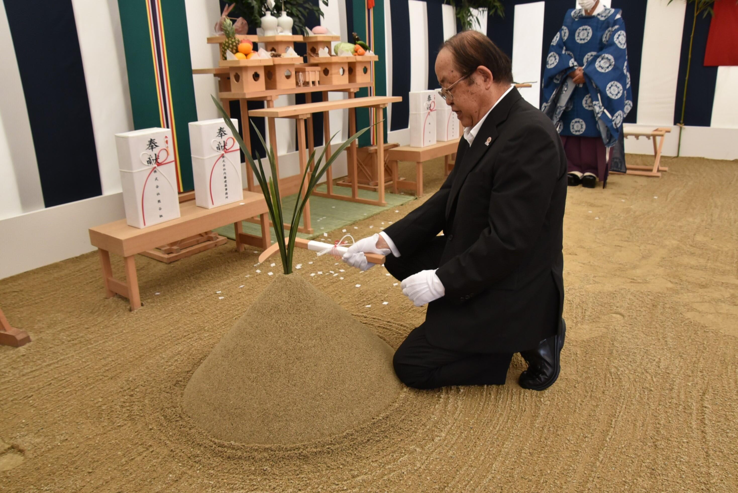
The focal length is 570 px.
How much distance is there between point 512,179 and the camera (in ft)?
4.97

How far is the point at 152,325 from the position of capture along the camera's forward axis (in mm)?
2215

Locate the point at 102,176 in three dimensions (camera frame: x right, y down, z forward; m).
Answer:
(-1.44, -0.38, 3.09)

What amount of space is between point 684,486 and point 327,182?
122 inches

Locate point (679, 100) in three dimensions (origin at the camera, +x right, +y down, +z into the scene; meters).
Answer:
(2.79, -1.31, 5.12)

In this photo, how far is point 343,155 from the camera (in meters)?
4.60

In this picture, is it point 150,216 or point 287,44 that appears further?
point 287,44

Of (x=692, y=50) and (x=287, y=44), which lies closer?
(x=287, y=44)

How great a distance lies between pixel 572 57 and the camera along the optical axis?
4156mm

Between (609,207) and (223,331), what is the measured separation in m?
2.66

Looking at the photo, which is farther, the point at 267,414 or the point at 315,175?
the point at 315,175

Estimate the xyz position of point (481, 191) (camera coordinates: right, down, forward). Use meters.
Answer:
(0.32, -0.16, 1.60)

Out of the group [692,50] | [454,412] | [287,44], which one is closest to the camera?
[454,412]

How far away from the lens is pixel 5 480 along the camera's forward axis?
140 cm

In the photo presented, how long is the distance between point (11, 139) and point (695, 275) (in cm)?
322

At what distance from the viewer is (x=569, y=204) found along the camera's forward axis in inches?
150

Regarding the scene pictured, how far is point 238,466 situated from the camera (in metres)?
1.42

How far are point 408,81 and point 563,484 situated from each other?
4.45 m

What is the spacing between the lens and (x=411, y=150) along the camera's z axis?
394 centimetres

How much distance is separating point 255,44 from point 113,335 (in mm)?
2304

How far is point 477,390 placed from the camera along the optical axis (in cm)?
173

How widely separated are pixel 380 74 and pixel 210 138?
265 cm

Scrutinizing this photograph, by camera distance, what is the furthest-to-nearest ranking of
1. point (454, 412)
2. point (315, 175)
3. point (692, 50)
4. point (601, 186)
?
point (692, 50)
point (601, 186)
point (315, 175)
point (454, 412)
